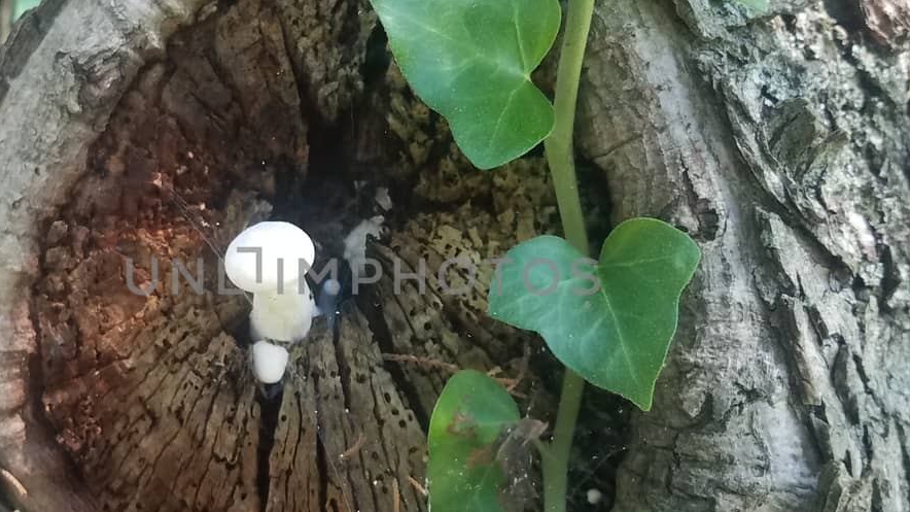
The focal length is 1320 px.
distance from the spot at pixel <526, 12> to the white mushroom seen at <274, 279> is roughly 3.0 inches
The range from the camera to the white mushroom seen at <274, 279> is 10.8 inches.
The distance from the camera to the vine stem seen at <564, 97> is 10.5 inches.
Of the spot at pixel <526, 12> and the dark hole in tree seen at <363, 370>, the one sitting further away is the dark hole in tree seen at <363, 370>.
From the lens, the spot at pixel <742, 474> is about 10.5 inches away.
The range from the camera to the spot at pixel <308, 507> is 11.4 inches.
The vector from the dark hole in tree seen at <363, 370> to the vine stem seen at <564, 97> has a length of 3.0 inches.
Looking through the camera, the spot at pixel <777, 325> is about 10.6 inches away.
